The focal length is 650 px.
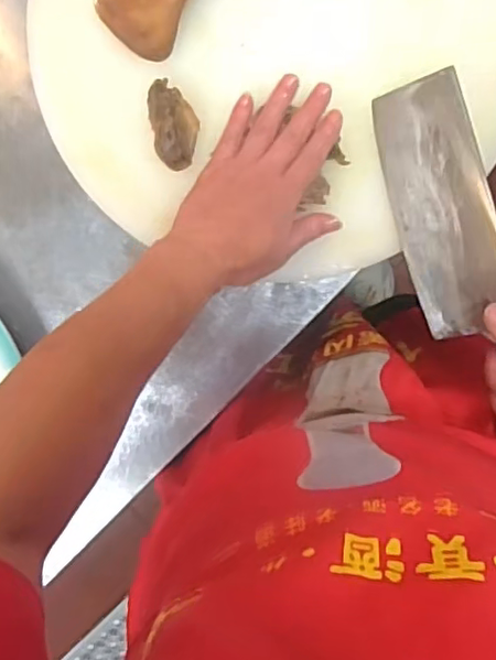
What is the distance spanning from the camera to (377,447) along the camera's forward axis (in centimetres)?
40.9

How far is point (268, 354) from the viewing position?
0.63 metres

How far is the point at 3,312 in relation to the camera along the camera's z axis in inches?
24.66

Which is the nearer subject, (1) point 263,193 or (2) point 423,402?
(1) point 263,193

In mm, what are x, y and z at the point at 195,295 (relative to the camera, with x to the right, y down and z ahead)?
(-38, -25, 467)

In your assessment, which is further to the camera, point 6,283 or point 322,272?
point 6,283

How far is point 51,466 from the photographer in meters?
0.37

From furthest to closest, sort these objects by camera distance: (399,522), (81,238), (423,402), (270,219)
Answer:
(81,238), (423,402), (270,219), (399,522)

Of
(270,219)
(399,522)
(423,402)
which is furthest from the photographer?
(423,402)

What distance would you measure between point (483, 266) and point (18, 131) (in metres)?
0.43

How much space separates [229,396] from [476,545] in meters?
0.35

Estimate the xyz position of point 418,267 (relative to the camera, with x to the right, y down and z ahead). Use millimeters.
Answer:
(141, -53, 541)

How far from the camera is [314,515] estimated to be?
0.36m

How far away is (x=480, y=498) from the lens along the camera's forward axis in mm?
358

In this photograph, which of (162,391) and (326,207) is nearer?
(326,207)

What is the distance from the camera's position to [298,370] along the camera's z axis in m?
0.73

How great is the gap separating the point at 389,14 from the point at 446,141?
11.2cm

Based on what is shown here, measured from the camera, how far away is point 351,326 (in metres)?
0.71

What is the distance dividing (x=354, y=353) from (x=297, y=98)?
259mm

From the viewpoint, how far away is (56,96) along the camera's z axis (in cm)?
53.1

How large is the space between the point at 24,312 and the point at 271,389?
0.853 ft

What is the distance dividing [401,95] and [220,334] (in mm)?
267

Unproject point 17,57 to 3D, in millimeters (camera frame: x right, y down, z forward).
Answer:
(-215, -253, 574)
